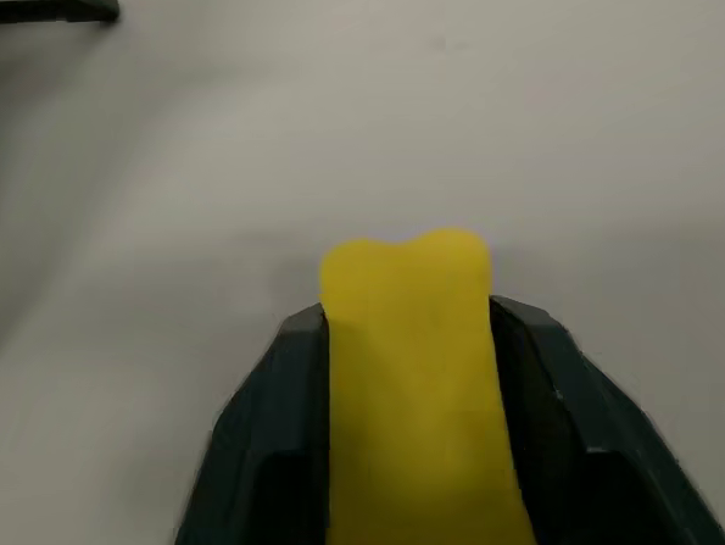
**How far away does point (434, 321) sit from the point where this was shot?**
8.8cm

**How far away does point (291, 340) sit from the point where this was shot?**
7.9cm

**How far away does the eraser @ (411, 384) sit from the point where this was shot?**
8.3cm

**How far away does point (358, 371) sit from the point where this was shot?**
8.5cm

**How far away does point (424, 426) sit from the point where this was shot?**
7.9cm

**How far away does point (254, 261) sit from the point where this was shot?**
11.4cm

